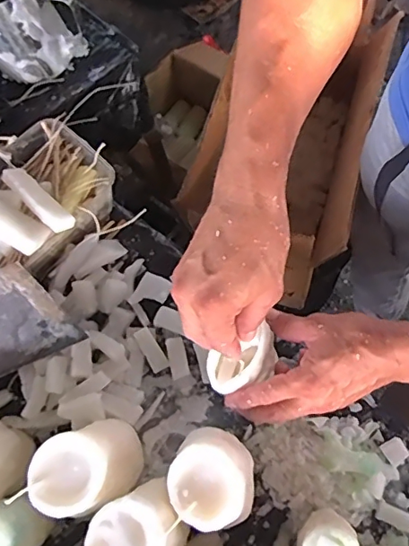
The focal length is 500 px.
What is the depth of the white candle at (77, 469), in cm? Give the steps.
Edges: (25, 489), (143, 450)
Actual size: about 10.8 cm
Size in the image = sqrt((143 - 25)^2 + (489 - 450)^2) = 124 px
Distance from the camera = focal length * actual size / size in the image = 500 * 10.8 / 124 = 43.5 cm
